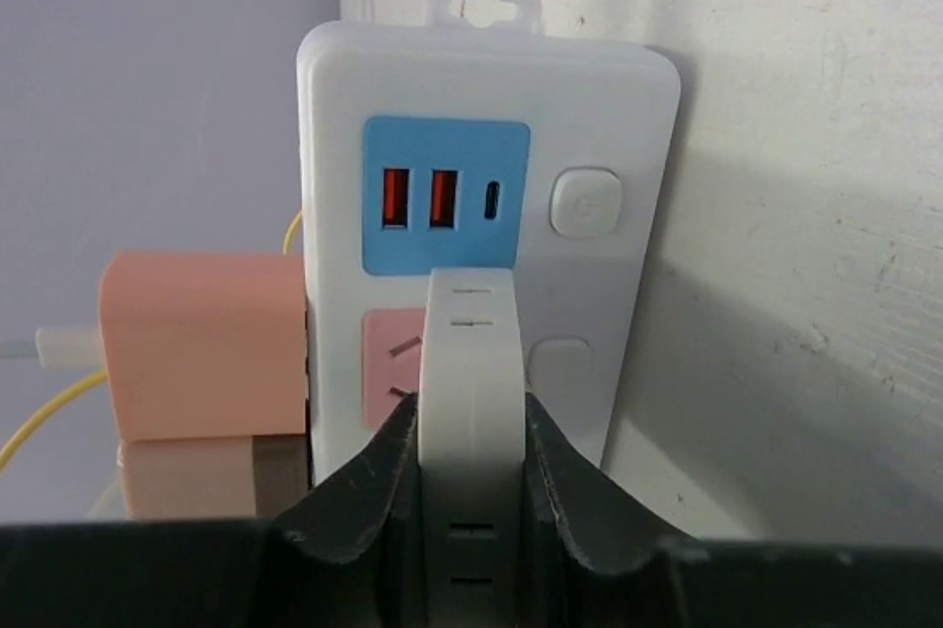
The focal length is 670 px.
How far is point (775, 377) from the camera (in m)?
0.132
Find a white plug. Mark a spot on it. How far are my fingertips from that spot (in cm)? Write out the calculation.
Where the fingertips would meet: at (472, 407), depth ≈ 14.9 cm
White plug: at (474, 393), depth ≈ 11.2 cm
Ahead = object depth - fingertip depth = 11.2 - 14.9 = -3.7 cm
Right of the fingertips ≈ 0.1 cm
Down from the fingertips ≈ -0.7 cm
Distance = √(ahead² + right² + down²) = √((-3.7)² + 0.1² + (-0.7)²) = 3.8 cm
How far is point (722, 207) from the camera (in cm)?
14.2
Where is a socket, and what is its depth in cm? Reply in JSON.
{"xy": [602, 128], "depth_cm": 14.2}
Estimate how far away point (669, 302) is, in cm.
16.2
